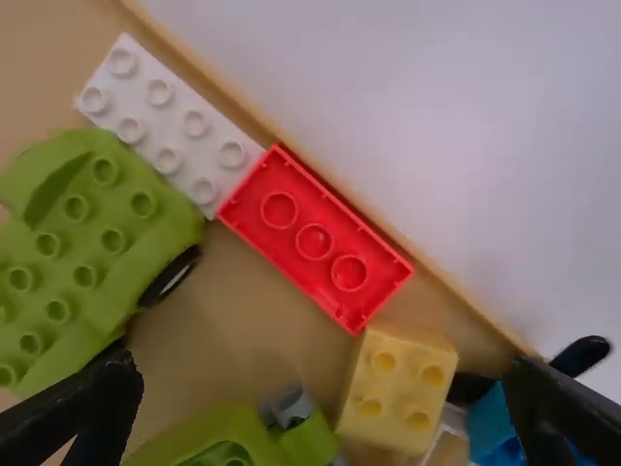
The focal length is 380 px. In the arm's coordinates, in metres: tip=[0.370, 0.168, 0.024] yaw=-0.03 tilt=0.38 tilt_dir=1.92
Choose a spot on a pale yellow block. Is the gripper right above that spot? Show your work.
Pale yellow block: at (404, 366)
Spot straight below the gripper: (336, 324)
Error right in the picture ≈ 0.023 m
Error up in the picture ≈ -0.013 m
Picture right, in the arm's axes = (cos(yaw), sin(yaw)) = (cos(-0.03), sin(-0.03)) = (1.000, -0.030)
Picture up, in the arm's axes = (-sin(yaw), cos(yaw)) = (0.030, 1.000)
Move = error right * picture right + error up * picture up = 0.023 * (1.000, -0.030) + (-0.013) * (0.030, 1.000) = (0.023, -0.014) m
Target = tip + move = (0.370, 0.168) + (0.023, -0.014) = (0.393, 0.154) m
Distance to move = sqrt(0.023^2 + (-0.014)^2) = 0.027 m
Lined up (within 0.02 m)? 0.027 >= 0.02, so no
